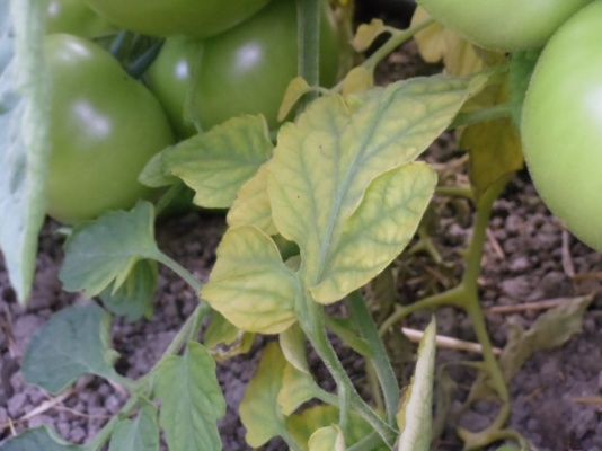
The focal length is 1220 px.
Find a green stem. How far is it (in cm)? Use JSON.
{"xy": [337, 370], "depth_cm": 35.5}
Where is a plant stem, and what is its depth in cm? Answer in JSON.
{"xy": [377, 354], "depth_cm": 40.6}
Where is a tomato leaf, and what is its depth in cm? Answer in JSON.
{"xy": [356, 168], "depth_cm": 36.2}
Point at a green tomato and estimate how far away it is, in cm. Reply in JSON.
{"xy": [98, 131], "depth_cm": 48.3}
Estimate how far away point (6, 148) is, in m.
0.27
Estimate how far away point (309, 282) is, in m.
0.36
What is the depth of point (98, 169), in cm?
48.8
